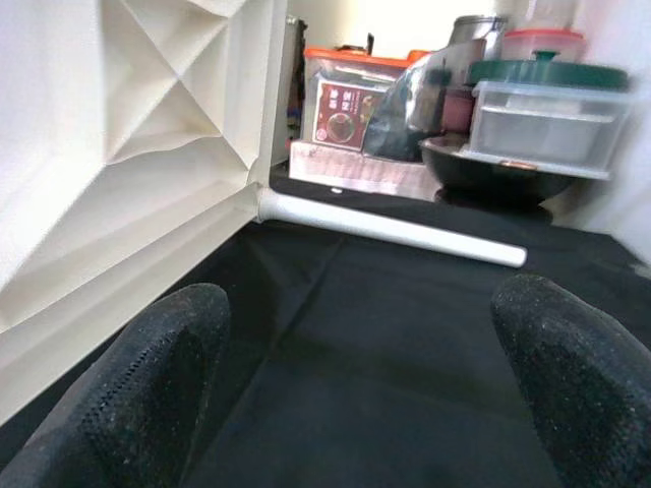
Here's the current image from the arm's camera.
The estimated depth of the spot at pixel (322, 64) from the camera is 1.16 m.
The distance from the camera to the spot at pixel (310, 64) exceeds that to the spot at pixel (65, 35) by 0.94 m.
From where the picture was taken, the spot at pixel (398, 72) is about 1.11 m away.
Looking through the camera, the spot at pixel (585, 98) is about 0.71 m away.
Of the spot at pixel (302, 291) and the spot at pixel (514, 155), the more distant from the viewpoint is the spot at pixel (514, 155).
